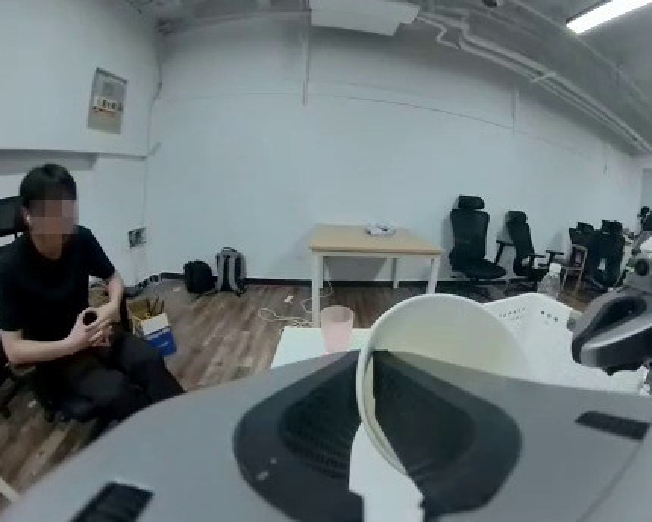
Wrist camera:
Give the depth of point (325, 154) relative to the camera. 2.27 metres.
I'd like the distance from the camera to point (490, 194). 2.34 metres.
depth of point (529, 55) 1.49 metres.
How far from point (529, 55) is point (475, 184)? 1.96 metres.
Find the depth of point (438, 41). 1.52 metres.
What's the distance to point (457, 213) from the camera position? 2.32 metres.
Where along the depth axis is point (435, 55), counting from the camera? 1.85 metres.
